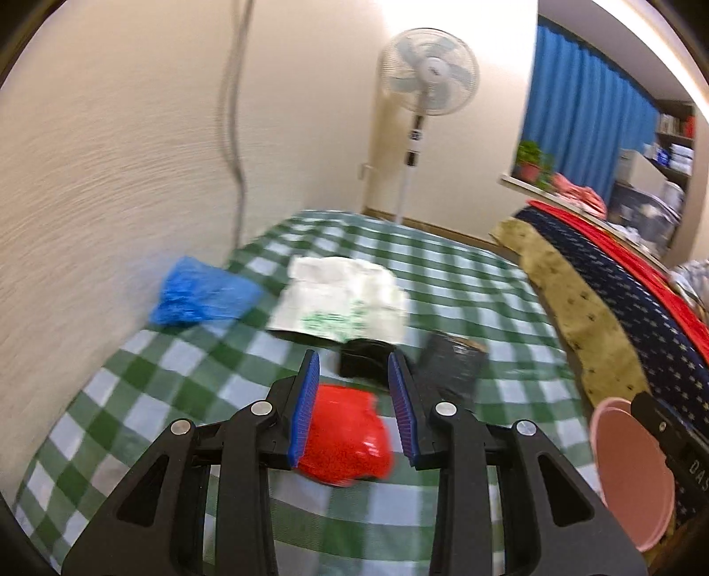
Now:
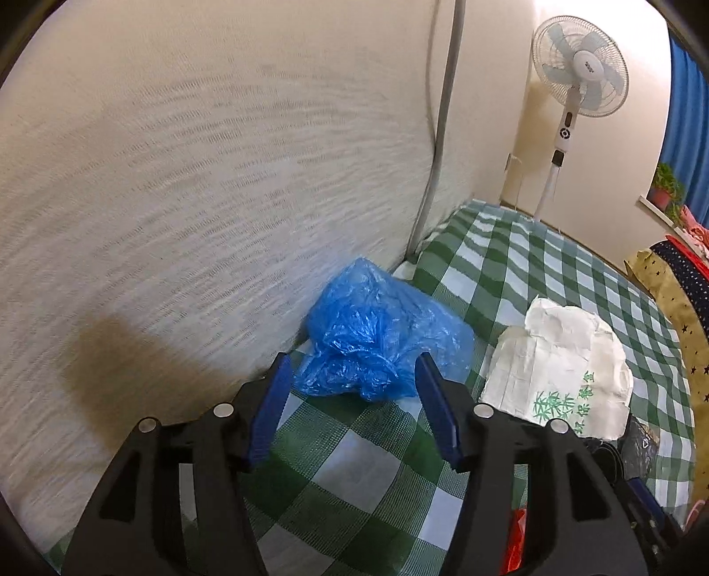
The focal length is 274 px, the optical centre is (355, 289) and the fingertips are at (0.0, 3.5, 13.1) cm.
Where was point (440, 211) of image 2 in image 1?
[262, 223]
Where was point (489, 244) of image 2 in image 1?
[301, 238]
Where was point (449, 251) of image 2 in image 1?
[260, 247]
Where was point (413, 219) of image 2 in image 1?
[231, 231]
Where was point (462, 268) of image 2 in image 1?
[268, 256]
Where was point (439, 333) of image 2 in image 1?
[226, 288]
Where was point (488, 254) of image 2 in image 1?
[297, 244]
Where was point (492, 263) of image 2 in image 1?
[296, 250]
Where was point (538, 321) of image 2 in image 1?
[303, 271]
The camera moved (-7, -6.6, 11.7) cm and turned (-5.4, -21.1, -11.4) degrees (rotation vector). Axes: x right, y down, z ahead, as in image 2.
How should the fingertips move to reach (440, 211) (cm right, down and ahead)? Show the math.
Same point in image 1: (262, 223)
Lens distortion: too large to triangulate
Depth by eye ~ 31.1 cm
Right of the camera ~ 10.3 cm
Down from the camera ~ -9.5 cm
From the fingertips = (right, down, depth) - fingertips = (10.3, -9.5, 31.1) - (0.0, 3.5, 13.1) = (10.3, -13.0, 18.0) cm
Between the fingers? no
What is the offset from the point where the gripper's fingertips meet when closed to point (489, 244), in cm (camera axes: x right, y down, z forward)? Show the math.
Same point in image 1: (301, 238)
Lens distortion: too large to triangulate
Depth by eye ~ 29.6 cm
Right of the camera ~ 16.1 cm
Down from the camera ~ -5.4 cm
From the fingertips = (right, down, depth) - fingertips = (16.1, -5.4, 29.6) - (0.0, 3.5, 13.1) = (16.1, -8.9, 16.5) cm
Between the fingers? no
